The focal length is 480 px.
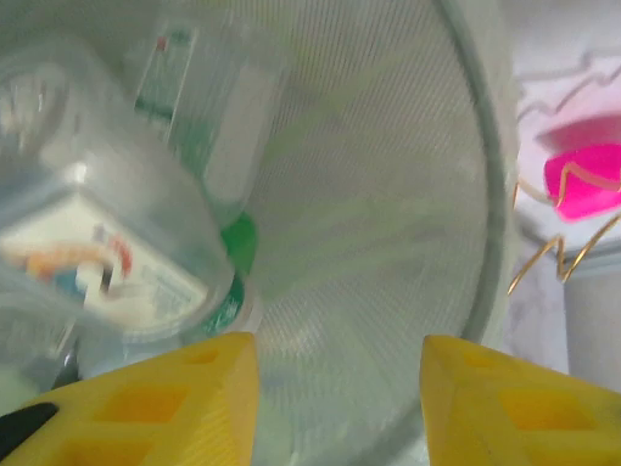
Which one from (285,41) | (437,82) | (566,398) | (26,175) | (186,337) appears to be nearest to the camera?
(566,398)

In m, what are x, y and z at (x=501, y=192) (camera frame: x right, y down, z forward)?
(0.084, -0.018, 0.205)

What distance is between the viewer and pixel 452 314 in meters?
0.181

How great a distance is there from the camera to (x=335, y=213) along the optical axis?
25.7 cm

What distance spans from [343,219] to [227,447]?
183 millimetres

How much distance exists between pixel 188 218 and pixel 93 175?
4.5 cm

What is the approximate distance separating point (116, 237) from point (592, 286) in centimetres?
87.3

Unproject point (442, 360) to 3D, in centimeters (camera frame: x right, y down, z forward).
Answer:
(2.2, 2.1, 7.9)

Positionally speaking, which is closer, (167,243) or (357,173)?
(167,243)

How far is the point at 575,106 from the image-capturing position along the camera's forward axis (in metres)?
0.497

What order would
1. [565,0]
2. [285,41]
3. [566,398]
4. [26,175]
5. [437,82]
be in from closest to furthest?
[566,398], [26,175], [437,82], [285,41], [565,0]

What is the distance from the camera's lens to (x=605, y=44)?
414 millimetres

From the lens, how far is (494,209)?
0.202 meters

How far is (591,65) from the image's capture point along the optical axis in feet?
1.442

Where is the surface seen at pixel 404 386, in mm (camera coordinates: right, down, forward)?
(33, 53, 167)

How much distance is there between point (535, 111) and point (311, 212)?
37.0cm

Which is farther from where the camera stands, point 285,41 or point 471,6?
point 285,41

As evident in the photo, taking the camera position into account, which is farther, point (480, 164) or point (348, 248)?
point (348, 248)

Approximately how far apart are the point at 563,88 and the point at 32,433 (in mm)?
539

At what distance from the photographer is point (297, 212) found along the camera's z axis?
28.0 cm

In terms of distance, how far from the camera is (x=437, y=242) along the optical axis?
0.682 feet

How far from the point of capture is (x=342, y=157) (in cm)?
25.2

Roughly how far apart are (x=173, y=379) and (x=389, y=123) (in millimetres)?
189
